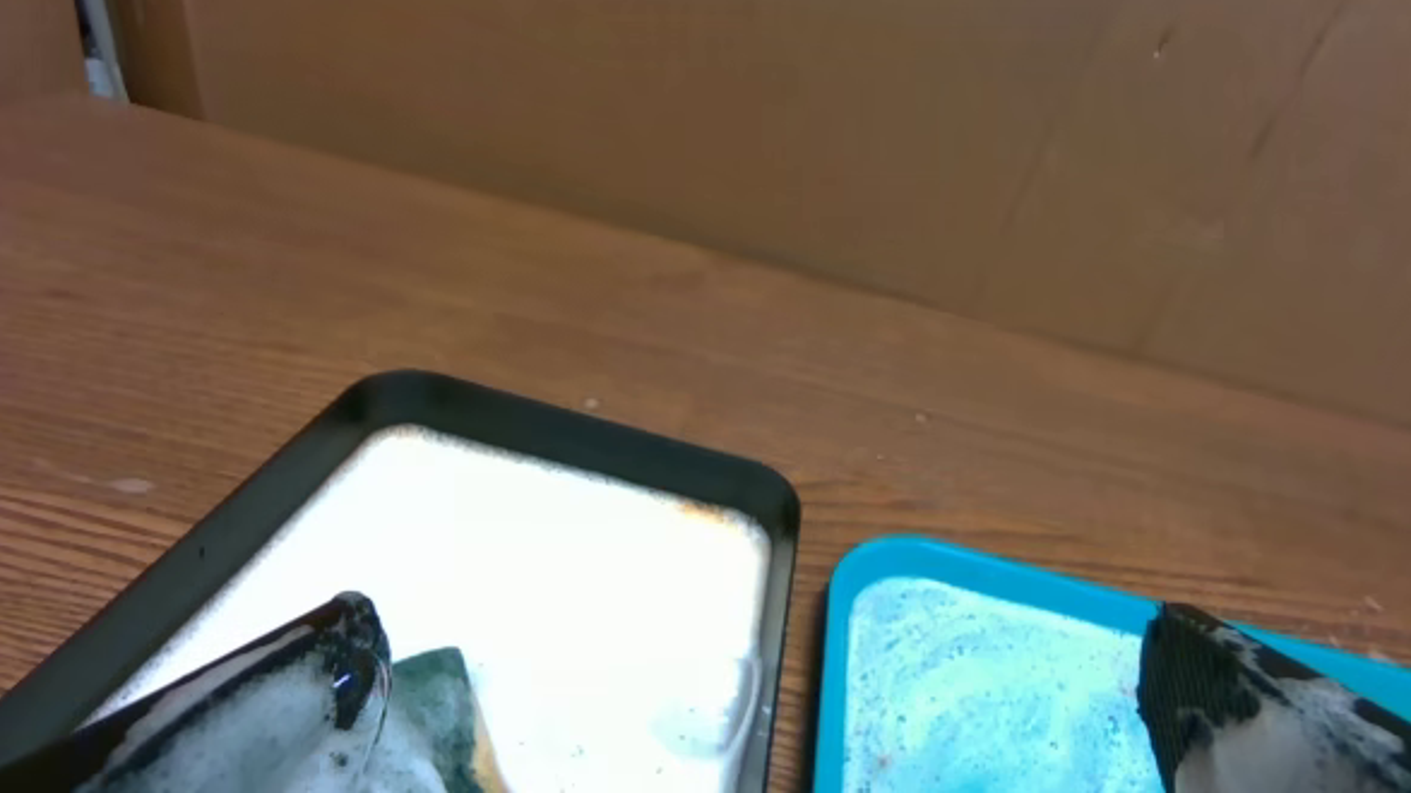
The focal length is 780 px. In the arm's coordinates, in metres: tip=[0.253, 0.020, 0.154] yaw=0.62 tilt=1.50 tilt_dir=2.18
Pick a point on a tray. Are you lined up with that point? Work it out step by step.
Tray: pixel (566, 544)
Going straight down, the gripper lands: below the image
Gap right in the image ~ -0.041 m
Gap up in the image ~ 0.162 m
Image right, in the arm's axes = (cos(yaw), sin(yaw)) = (cos(0.62), sin(0.62)) = (0.814, 0.581)
Image up, in the arm's axes = (-sin(yaw), cos(yaw)) = (-0.581, 0.814)
Move = gap right * image right + gap up * image up = -0.041 * (0.814, 0.581) + 0.162 * (-0.581, 0.814) = (-0.127, 0.108) m
Goal = tip + move = (0.253, 0.020) + (-0.127, 0.108) = (0.126, 0.128) m
Distance to move = sqrt((-0.127)**2 + 0.108**2) = 0.167 m
Lined up (within 0.02 m)? 0.167 >= 0.02, so no
